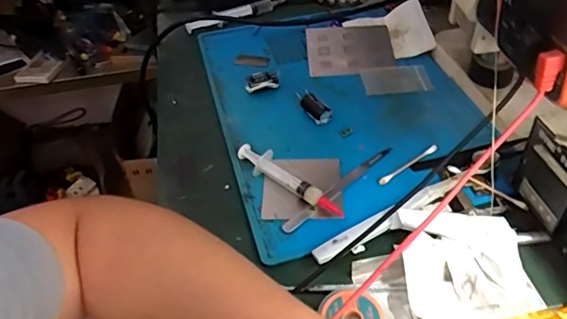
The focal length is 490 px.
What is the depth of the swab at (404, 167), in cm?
43.8
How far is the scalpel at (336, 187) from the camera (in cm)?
42.0
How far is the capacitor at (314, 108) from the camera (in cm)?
49.4
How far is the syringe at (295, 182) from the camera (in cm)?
41.7
